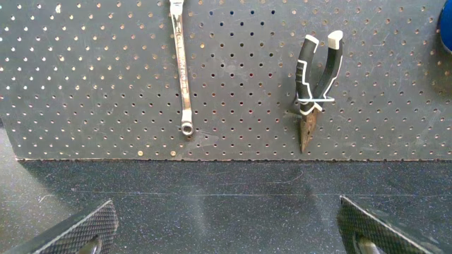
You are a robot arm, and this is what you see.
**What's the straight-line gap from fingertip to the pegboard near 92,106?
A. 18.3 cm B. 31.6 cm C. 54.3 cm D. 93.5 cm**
B. 31.6 cm

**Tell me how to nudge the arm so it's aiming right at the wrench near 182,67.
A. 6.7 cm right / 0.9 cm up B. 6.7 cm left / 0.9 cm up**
B. 6.7 cm left / 0.9 cm up

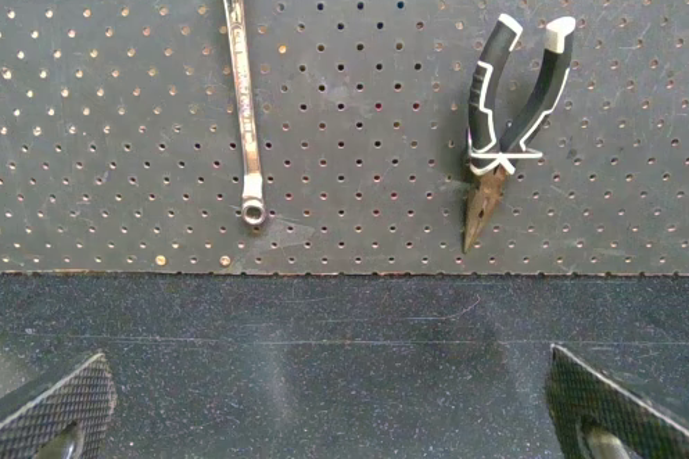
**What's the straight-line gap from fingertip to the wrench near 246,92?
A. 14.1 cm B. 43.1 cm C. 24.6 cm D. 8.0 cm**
C. 24.6 cm

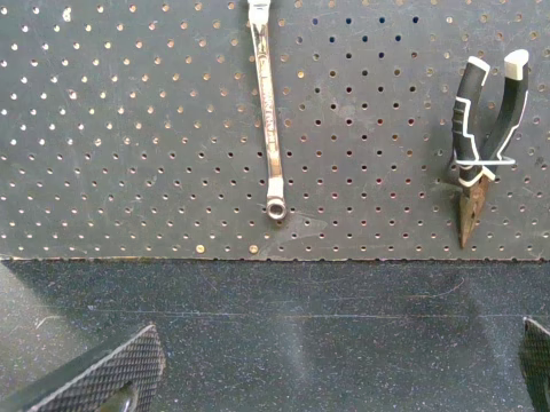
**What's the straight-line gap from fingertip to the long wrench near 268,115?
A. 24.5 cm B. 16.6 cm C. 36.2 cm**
A. 24.5 cm

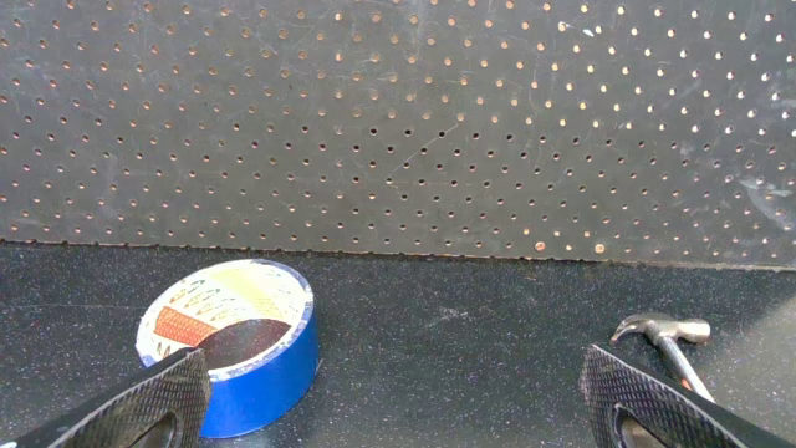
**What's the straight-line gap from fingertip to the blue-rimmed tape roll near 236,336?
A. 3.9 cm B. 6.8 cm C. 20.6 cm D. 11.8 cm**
C. 20.6 cm

